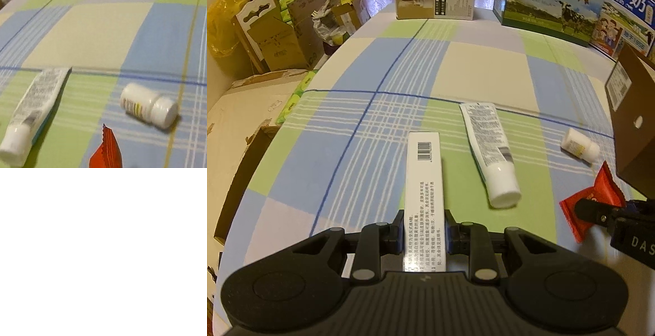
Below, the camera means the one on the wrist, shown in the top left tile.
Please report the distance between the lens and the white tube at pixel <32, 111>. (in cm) 22.8 centimeters from the camera.
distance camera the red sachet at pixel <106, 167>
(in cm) The camera is 11.6 centimeters from the red sachet at pixel <106, 167>.
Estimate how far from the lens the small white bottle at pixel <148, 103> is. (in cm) That's 19.4 centimeters.
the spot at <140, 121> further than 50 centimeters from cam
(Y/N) N
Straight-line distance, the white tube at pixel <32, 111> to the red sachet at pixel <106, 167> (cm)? I get 13.4 centimeters.
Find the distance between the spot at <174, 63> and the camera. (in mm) About 256 millimeters.
